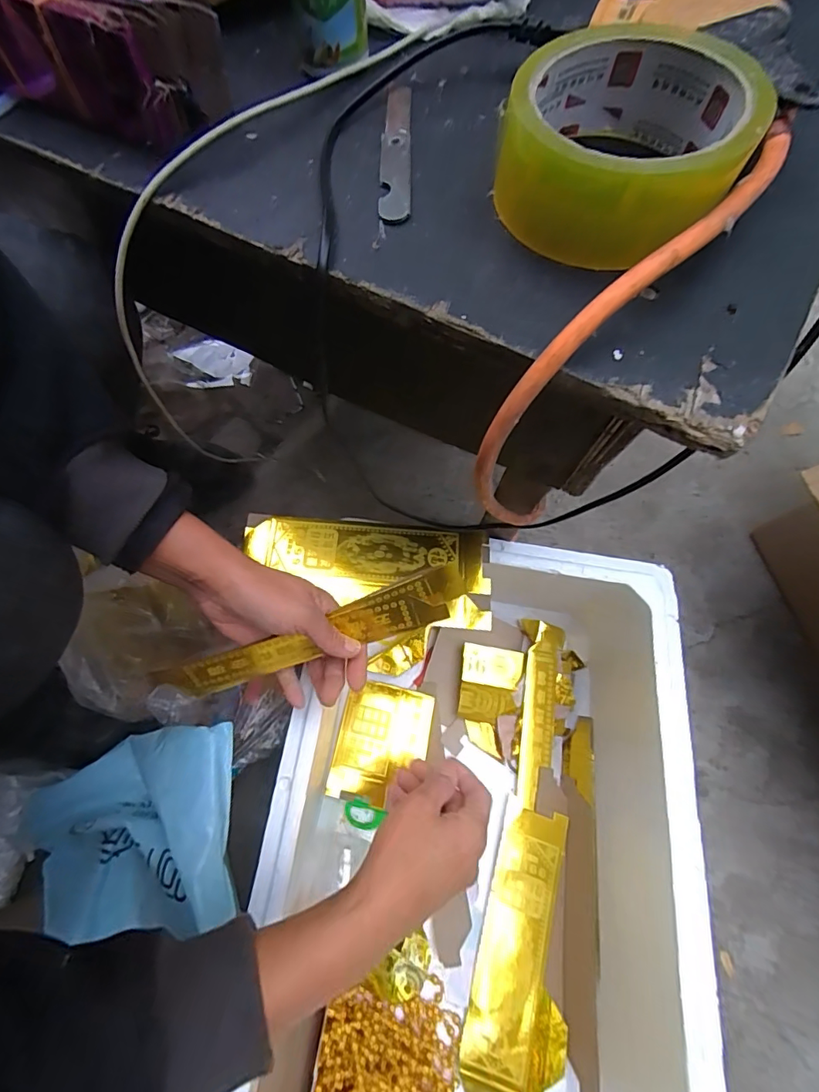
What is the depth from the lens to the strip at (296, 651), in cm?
38.1
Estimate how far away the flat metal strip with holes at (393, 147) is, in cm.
23.5
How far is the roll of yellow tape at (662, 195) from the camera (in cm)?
19.1
